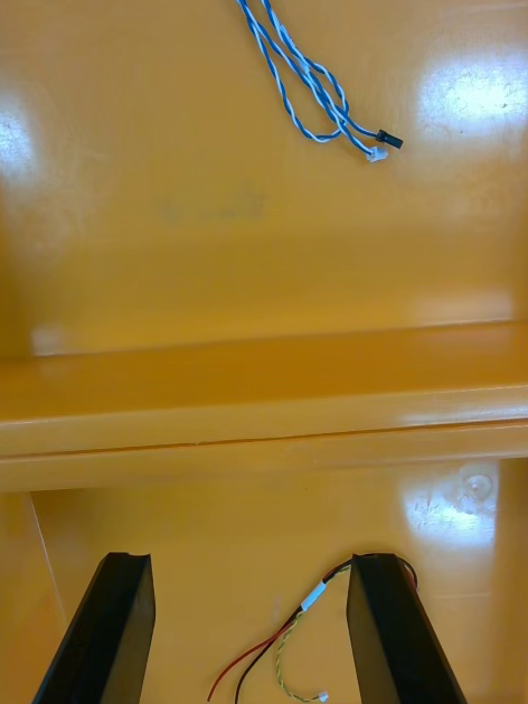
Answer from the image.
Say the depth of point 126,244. About 20.6 cm.
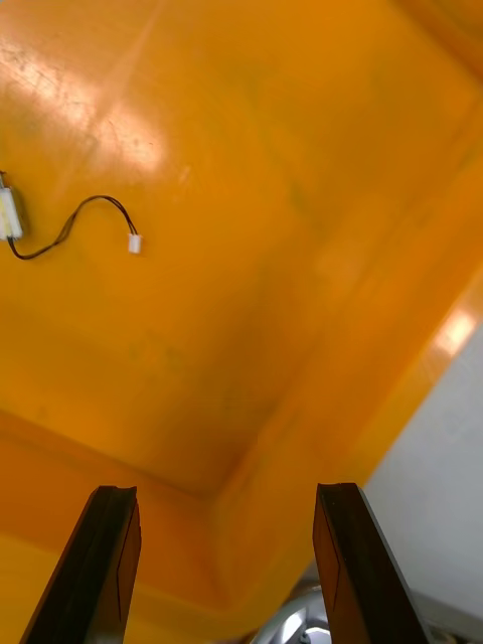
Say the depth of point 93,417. About 20.7 cm.
